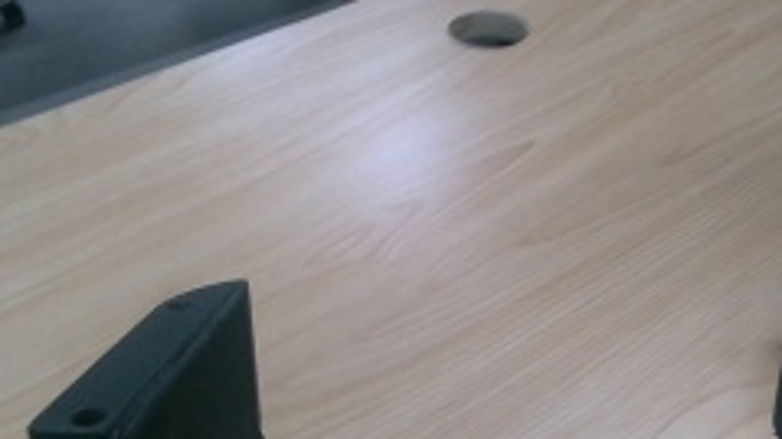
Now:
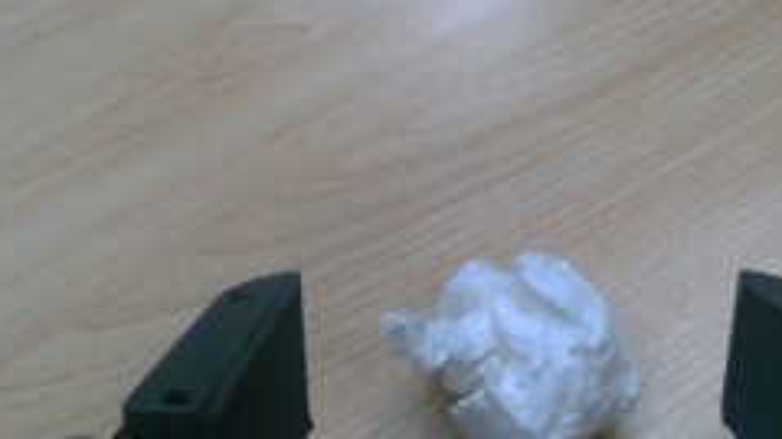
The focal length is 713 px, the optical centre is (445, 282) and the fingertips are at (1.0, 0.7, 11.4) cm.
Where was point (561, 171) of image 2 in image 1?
[383, 419]
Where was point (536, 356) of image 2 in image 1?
out of view
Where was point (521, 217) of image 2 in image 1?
out of view
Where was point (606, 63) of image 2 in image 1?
[420, 340]
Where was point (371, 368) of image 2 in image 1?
out of view
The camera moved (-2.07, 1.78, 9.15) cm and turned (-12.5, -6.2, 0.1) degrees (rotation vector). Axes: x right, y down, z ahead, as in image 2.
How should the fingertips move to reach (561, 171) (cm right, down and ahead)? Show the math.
Same point in image 1: (383, 419)
Lens distortion: small
Without the rotation = (383, 419) rotated by (12.5, 6.2, -0.1) degrees = (461, 261)
Parallax in x = 461 − 561 = -100 px
Pixels from centre = 461 − 445 = 16 px
Depth = (focal length × move right − pixels from centre × move ahead) / parallax = (713 × (-2.07) − 16 × 9.15) / (-100) = (-1475.91 − 146.4) / (-100) = -1622.31 / (-100) = 16.2 cm
Right of the camera = (x − centre x) × depth / focal length = (561 − 445) × 16.2 / 713 = 2.6 cm
Down from the camera = (y − centre y) × depth / focal length = (171 − 282) × 16.2 / 713 = -2.5 cm
Offset = (right, down, depth) − fingertips = (2.6, -2.5, 16.2) − (1.0, 0.7, 11.4) = (1.6, -3.2, 4.8) cm
Between the fingers? no
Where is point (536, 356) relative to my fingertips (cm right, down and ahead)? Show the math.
Same point in image 1: out of view, so can't triangulate
Depth ≈ 10.9 cm
Right of the camera = (x − centre x) × depth / focal length = (536 − 445) × 10.9 / 713 = 1.4 cm
Down from the camera = (y − centre y) × depth / focal length = (356 − 282) × 10.9 / 713 = 1.1 cm
Offset = (right, down, depth) − fingertips = (1.4, 1.1, 10.9) − (1.0, 0.7, 11.4) = (0.4, 0.4, -0.5) cm
Between the fingers? yes
